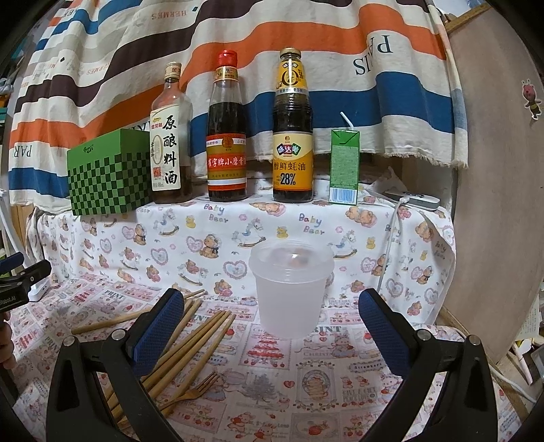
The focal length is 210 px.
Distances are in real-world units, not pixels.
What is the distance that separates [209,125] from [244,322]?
29.2 centimetres

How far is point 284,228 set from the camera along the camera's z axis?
0.28 metres

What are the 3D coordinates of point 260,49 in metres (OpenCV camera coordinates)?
(-0.020, -0.294, 0.248)

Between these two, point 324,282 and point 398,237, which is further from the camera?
point 398,237

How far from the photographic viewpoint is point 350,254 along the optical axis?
0.29m

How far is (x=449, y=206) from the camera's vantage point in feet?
0.87

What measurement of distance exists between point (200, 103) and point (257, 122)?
4.17 inches

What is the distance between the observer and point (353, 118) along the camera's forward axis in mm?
297

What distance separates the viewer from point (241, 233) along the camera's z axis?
29.3 centimetres

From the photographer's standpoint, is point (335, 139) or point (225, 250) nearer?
point (335, 139)

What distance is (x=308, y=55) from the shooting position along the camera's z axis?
0.25 m

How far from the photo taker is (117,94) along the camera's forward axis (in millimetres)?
266

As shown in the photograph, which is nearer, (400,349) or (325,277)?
(400,349)

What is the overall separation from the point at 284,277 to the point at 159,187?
256 mm

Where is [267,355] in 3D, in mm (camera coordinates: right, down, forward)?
(-5, 142, 204)

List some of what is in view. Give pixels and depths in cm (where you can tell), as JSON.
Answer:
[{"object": "wooden board", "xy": [493, 204]}, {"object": "gold fork", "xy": [194, 391], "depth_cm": 14.7}, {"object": "green drink carton", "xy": [345, 167], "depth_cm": 26.9}, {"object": "translucent plastic cup", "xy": [289, 289], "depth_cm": 20.1}]

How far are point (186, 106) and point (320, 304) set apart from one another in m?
0.36

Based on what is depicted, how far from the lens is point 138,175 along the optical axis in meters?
0.29
